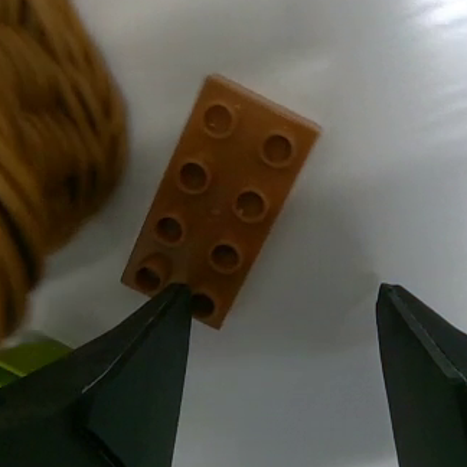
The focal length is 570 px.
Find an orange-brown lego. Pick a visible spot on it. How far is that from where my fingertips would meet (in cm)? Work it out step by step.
Where the fingertips would meet: pixel (283, 298), depth ≈ 14.9 cm
Orange-brown lego: pixel (244, 147), depth ≈ 14.2 cm
Forward = object depth − fingertip depth = 14.2 − 14.9 = -0.7 cm
Right of the fingertips ≈ -1.0 cm
Down from the fingertips ≈ -3.9 cm
Total distance = √(forward² + right² + down²) = √((-0.7)² + (-1.0)² + (-3.9)²) = 4.1 cm
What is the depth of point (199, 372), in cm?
17.4
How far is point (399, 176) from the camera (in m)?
0.149
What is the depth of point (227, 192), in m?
0.145
